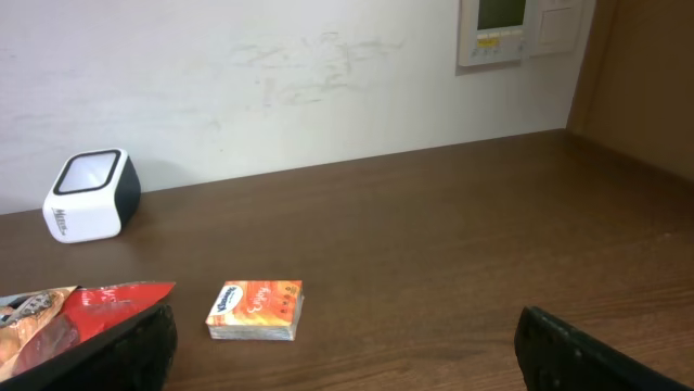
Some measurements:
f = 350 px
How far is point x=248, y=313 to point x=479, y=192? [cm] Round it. I get 36 centimeters.
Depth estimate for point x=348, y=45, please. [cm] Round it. Close to 56 centimeters.
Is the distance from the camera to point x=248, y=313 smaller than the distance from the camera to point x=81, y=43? yes
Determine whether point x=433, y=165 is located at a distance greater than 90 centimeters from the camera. no
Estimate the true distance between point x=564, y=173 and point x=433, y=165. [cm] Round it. ~20 centimeters
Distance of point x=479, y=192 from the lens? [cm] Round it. It's roughly 50 centimeters from the lens.
